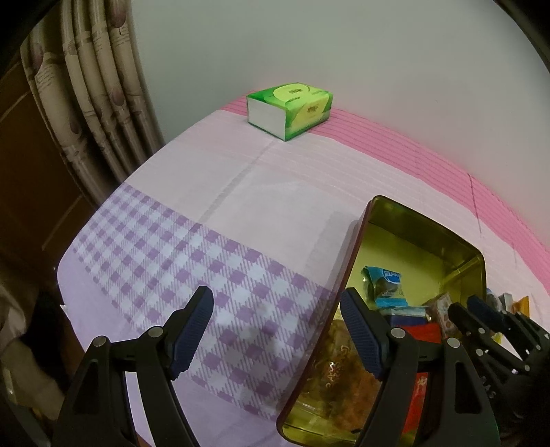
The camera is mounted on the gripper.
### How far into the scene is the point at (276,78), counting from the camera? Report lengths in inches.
16.2

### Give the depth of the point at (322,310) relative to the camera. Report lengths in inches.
7.2

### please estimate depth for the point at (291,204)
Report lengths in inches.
9.7

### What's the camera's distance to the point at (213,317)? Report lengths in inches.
6.8

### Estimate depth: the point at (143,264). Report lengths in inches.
7.8

